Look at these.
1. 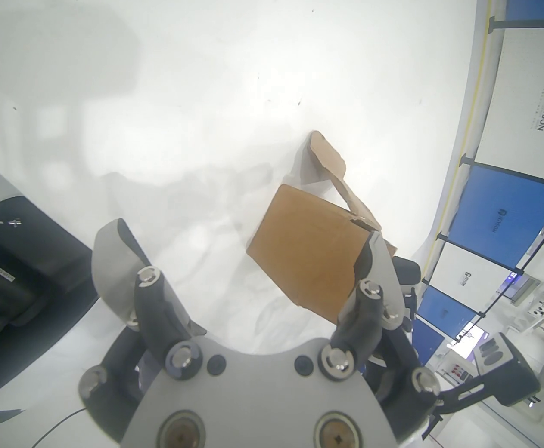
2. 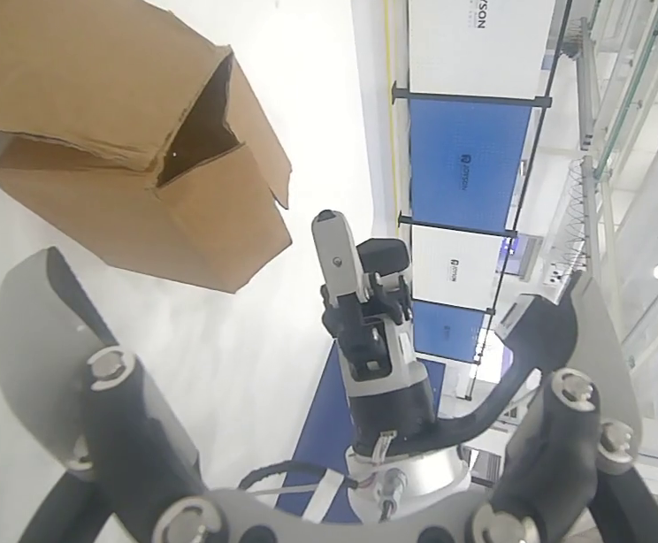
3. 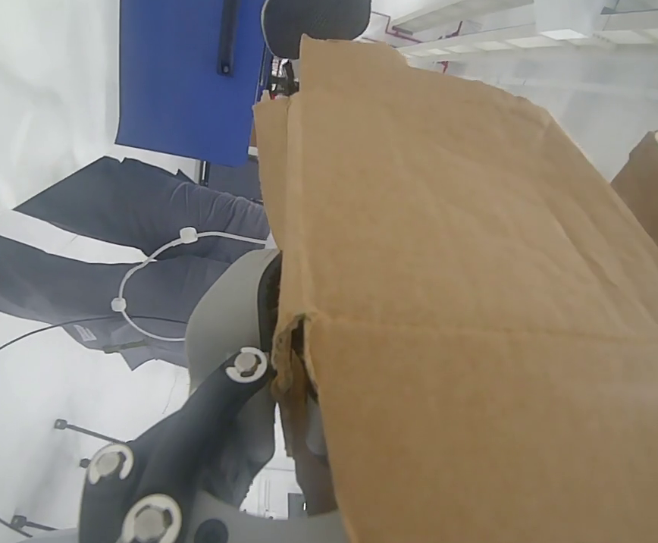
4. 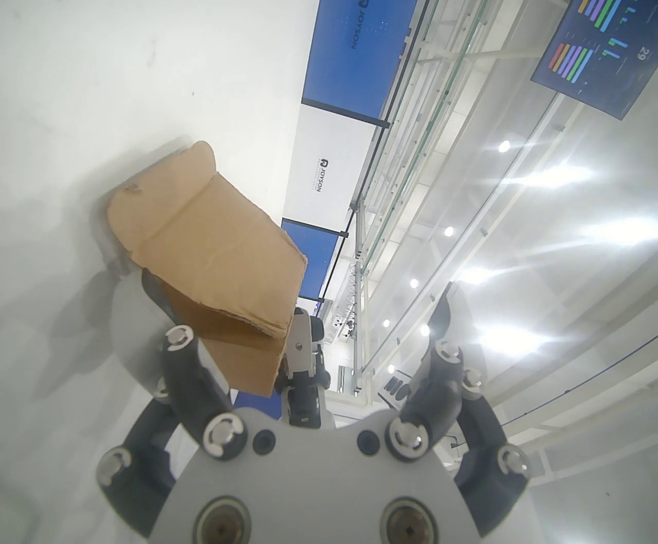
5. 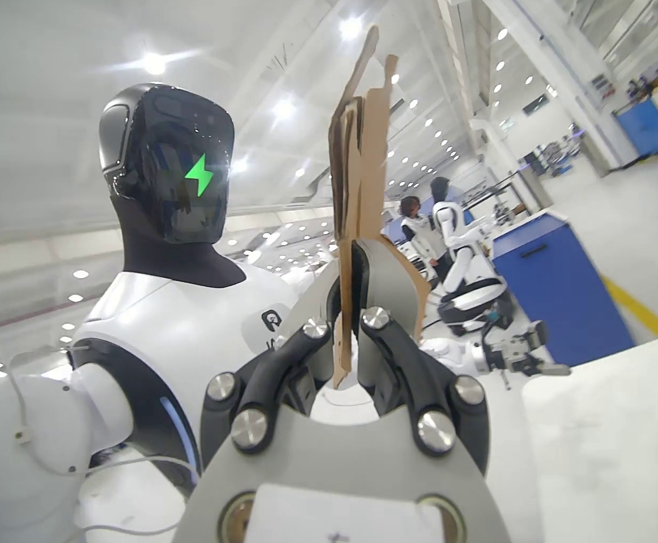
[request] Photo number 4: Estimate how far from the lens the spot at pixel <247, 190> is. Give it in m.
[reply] 0.269
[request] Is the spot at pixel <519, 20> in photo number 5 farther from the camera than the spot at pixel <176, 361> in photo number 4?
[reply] yes
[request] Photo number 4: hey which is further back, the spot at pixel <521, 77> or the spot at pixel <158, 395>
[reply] spot at pixel <521, 77>
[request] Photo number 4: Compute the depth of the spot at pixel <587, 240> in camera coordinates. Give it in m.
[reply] 3.302
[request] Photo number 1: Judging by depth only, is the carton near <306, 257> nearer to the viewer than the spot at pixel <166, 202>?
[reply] no
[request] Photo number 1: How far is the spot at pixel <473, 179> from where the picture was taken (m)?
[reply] 2.585
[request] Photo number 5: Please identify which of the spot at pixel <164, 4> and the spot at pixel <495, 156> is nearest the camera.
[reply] spot at pixel <164, 4>
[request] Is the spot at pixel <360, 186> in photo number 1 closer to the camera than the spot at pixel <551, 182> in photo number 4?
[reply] yes
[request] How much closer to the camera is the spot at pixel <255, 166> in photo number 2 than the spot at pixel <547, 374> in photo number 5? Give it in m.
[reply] 0.292
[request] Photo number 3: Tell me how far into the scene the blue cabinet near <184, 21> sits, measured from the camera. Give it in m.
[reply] 0.483
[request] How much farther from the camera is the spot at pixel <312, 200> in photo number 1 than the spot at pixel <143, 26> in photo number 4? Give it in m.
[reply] 0.102
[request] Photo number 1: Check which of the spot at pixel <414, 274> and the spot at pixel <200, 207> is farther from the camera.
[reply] spot at pixel <414, 274>
